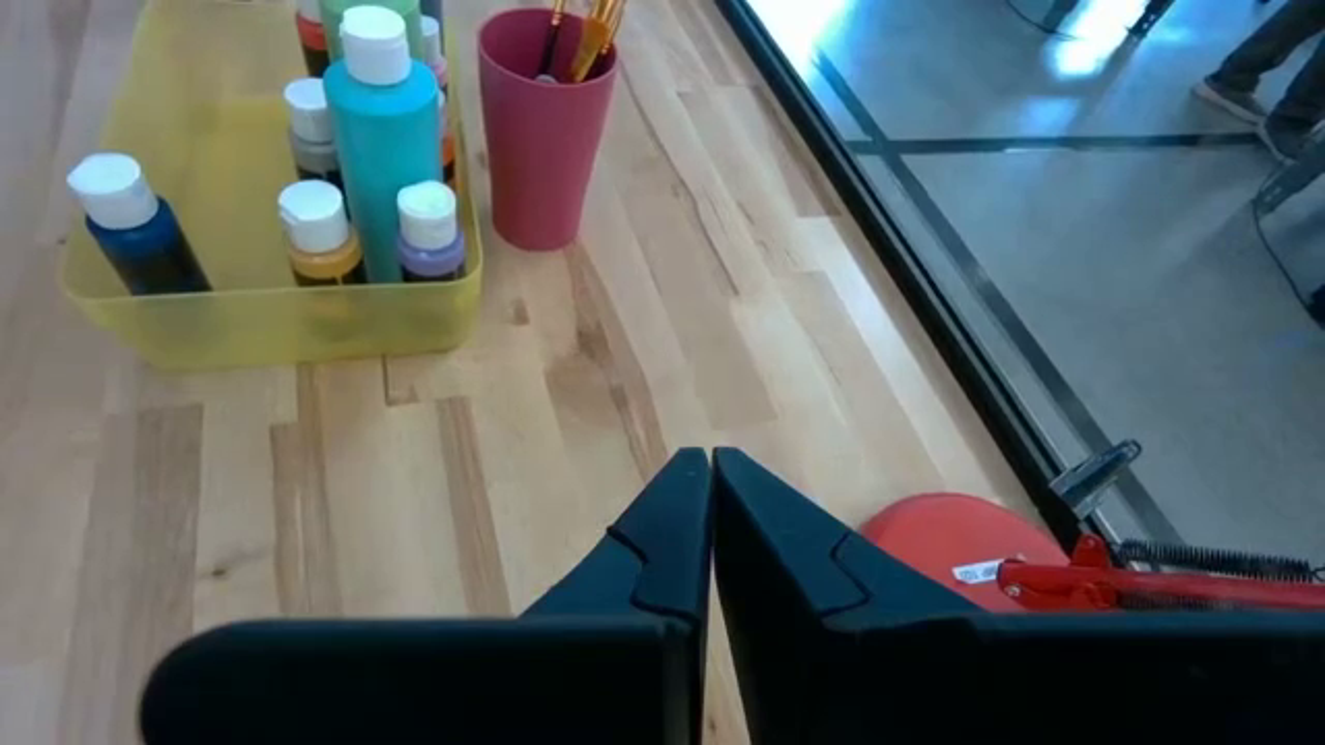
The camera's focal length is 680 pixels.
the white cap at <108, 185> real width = 3 cm
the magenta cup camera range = 36 cm
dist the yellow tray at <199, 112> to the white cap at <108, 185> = 21 cm
